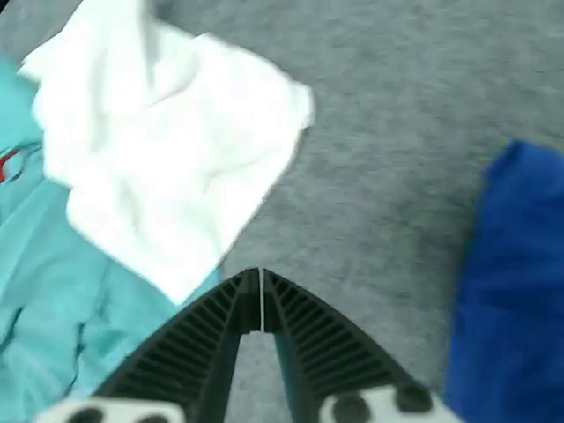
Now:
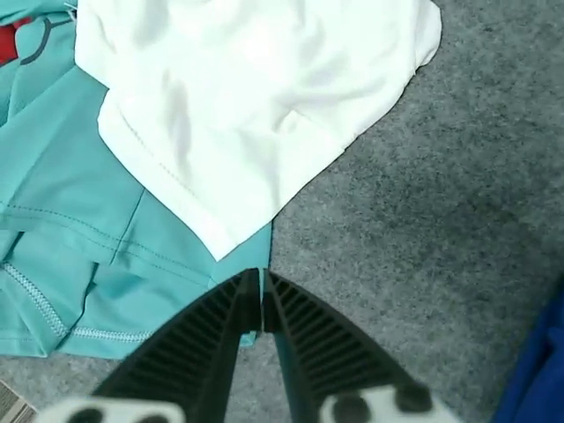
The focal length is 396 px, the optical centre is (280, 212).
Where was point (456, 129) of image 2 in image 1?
[344, 167]
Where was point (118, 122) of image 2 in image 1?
[83, 209]
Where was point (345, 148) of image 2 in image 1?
[264, 198]
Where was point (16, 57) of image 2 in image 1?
[4, 179]
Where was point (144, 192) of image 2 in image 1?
[109, 261]
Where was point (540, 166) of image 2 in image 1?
[416, 180]
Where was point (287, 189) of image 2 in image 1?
[226, 238]
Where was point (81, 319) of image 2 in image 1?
[76, 381]
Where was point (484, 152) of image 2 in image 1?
[369, 179]
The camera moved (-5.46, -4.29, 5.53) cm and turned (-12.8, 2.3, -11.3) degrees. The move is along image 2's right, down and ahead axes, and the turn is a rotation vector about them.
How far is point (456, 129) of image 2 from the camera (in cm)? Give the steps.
Same point in image 1: (344, 167)
Lens distortion: small
Without the rotation = (344, 167) rotated by (12.8, -2.3, 11.3) degrees = (347, 87)
Parallax in x = 347 − 456 = -109 px
Pixels from centre = 347 − 280 = 67 px
Depth = (focal length × move right − pixels from centre × move ahead) / parallax = (396 × (-5.46) − 67 × 5.53) / (-109) = (-2162.16 − 370.51) / (-109) = -2532.67 / (-109) = 23.2 cm
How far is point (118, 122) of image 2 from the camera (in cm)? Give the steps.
Same point in image 1: (83, 209)
Lens distortion: small
Without the rotation = (83, 209) rotated by (12.8, -2.3, 11.3) degrees = (68, 75)
Parallax in x = 68 − 118 = -50 px
Pixels from centre = 68 − 280 = -212 px
Depth = (focal length × move right − pixels from centre × move ahead) / parallax = (396 × (-5.46) − (-212) × 5.53) / (-50) = (-2162.16 − (-1172.36)) / (-50) = -989.8 / (-50) = 19.8 cm
